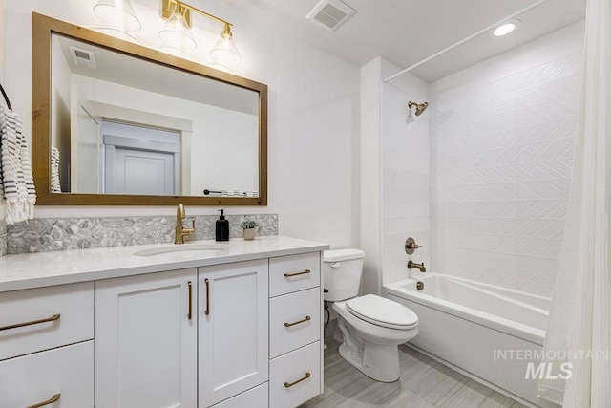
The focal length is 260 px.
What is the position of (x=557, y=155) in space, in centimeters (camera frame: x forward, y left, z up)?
(189, -183, 35)

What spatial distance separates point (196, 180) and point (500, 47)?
254cm

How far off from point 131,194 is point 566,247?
2.15m

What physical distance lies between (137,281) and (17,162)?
0.60 metres

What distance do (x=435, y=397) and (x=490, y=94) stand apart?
235 cm

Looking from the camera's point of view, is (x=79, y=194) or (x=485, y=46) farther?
(x=485, y=46)

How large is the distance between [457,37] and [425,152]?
0.99m

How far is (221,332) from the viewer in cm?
107

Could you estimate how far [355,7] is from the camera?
1.65 meters

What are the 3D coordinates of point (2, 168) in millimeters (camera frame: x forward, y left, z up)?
(875, 1020, 119)

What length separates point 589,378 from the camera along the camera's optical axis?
1110mm

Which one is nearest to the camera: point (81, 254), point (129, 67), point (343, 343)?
point (81, 254)

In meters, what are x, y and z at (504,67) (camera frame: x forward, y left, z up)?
(2.16, -1.65, 1.13)

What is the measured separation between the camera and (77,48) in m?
1.23

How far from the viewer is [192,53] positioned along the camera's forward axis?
152 cm

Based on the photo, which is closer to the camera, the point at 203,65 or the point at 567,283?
the point at 567,283

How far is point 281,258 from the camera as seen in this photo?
1236mm

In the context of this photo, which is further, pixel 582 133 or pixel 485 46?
pixel 485 46

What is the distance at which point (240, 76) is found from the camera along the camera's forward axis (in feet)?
5.47

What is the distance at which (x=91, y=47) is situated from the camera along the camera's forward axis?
4.13ft

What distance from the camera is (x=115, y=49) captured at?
1291mm

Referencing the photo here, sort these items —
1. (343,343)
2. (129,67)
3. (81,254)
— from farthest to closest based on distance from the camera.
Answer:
1. (343,343)
2. (129,67)
3. (81,254)

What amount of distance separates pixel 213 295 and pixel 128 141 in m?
0.93
